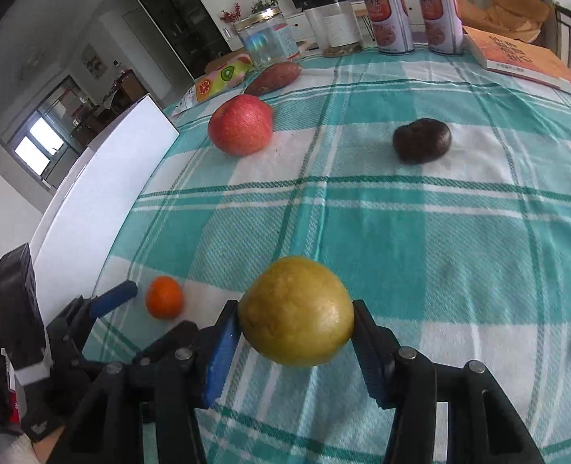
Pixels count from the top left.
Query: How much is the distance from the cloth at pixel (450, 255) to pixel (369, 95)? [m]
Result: 0.204 meters
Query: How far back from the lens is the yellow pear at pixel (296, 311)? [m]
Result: 0.088 meters
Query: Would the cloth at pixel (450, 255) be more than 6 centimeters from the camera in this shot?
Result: yep
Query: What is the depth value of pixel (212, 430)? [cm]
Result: 11.2 centimeters
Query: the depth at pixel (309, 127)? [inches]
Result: 9.3 inches
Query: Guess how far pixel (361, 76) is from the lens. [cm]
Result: 26.7 centimeters
